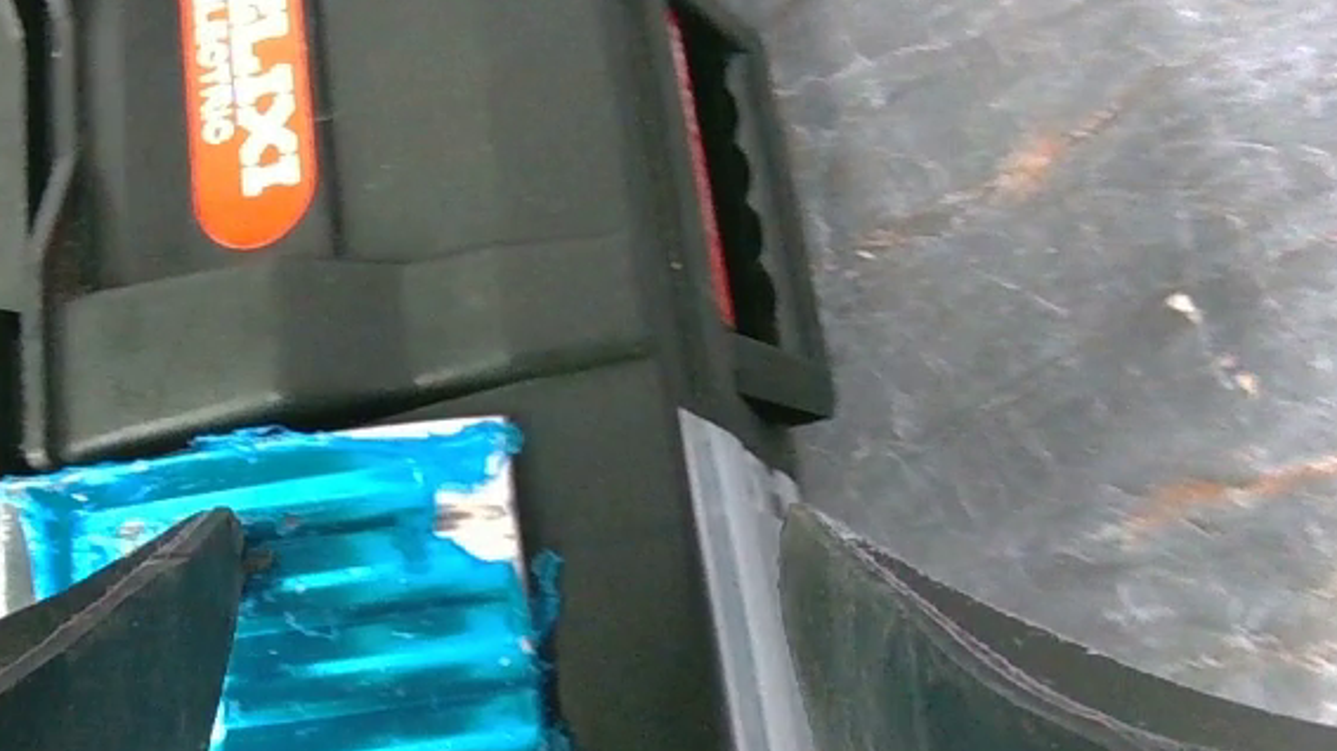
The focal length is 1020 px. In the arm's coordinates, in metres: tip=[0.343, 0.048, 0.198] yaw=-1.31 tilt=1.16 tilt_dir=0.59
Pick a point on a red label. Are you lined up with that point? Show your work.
Red label: at (253, 149)
Where the gripper would land if lowered straight down: (544, 531)
Gap right in the image ≈ -0.051 m
Gap up in the image ≈ 0.069 m
Image right, in the arm's axes = (cos(yaw), sin(yaw)) = (cos(-1.31), sin(-1.31)) = (0.258, -0.966)
Image up, in the arm's axes = (-sin(yaw), cos(yaw)) = (0.966, 0.258)
Move = gap right × image right + gap up × image up = -0.051 × (0.258, -0.966) + 0.069 × (0.966, 0.258) = (0.053, 0.067) m
Goal = tip + move = (0.343, 0.048) + (0.053, 0.067) = (0.396, 0.115) m
Distance to move = √(0.053² + 0.067²) = 0.085 m
Lined up (within 0.02 m)? 0.085 ≥ 0.02, so no
